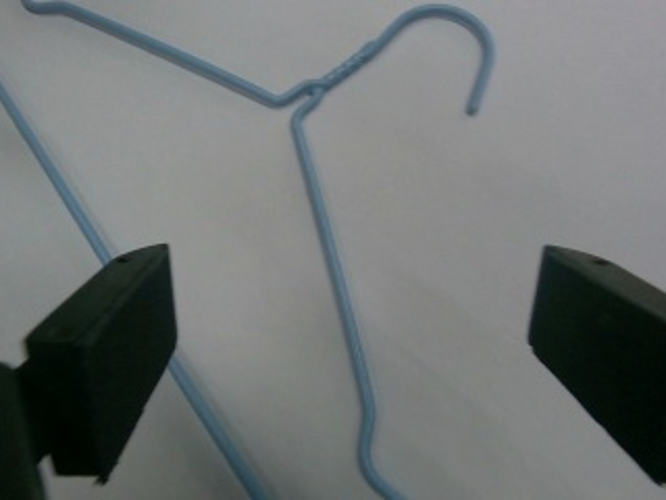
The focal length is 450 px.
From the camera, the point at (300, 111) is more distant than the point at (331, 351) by 2.9 centimeters.
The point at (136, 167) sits 19.6 centimeters from the camera.
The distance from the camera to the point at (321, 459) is 16.1 centimeters.
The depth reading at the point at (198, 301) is 17.8 centimeters.
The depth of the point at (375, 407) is 16.6 centimeters.
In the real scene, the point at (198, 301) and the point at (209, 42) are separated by 12.7 centimeters, point to point.
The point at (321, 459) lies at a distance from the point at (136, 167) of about 14.3 centimeters.
